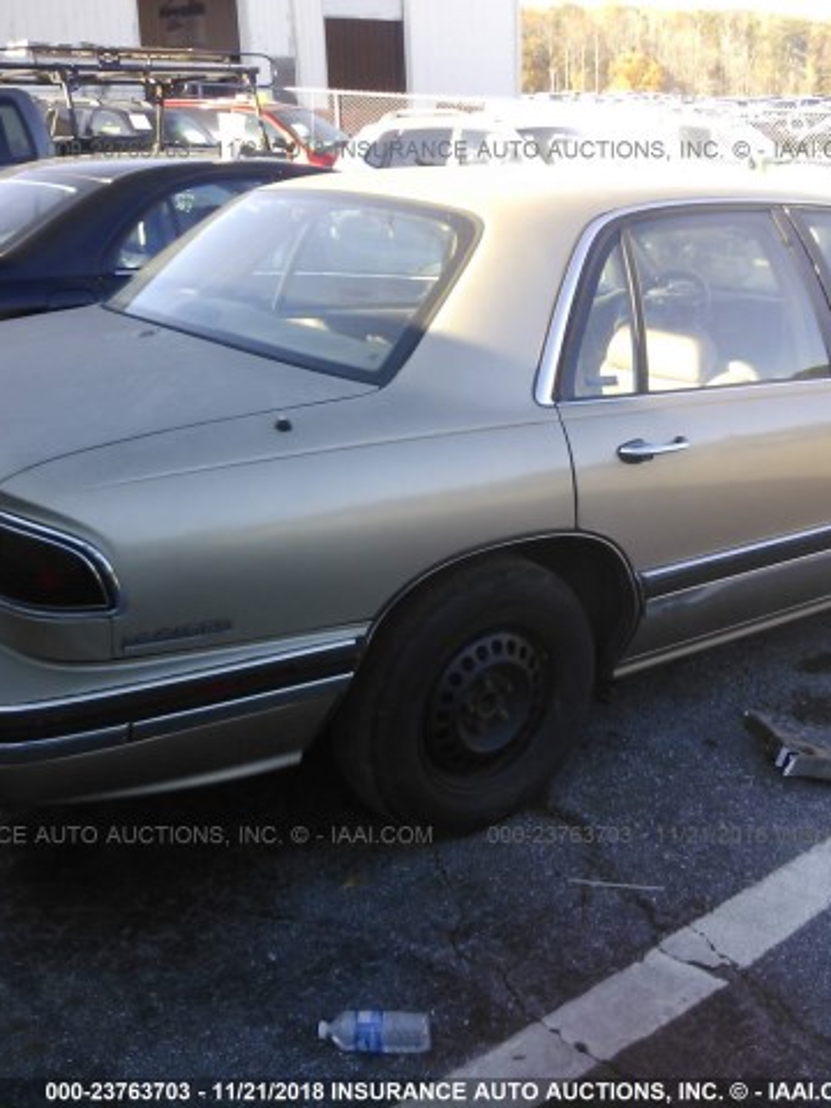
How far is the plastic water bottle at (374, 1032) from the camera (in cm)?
237.0
